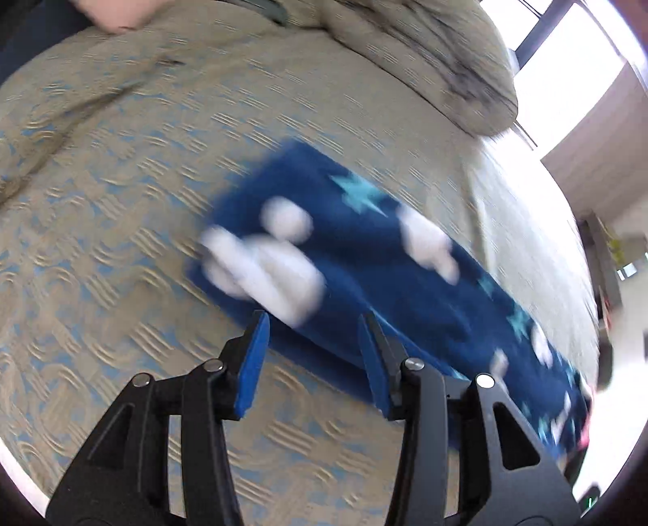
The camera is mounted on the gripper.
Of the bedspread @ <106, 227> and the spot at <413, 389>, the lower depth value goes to the spot at <413, 389>.
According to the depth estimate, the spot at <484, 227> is 321 mm from the camera.
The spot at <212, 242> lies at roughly 164 mm from the camera.
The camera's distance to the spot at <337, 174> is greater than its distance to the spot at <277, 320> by 49 mm.
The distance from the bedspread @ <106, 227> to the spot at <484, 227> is 470 mm.
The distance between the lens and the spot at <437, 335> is 192 mm.
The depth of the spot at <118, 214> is 163 mm.
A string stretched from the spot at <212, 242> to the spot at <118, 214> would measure 100 mm.
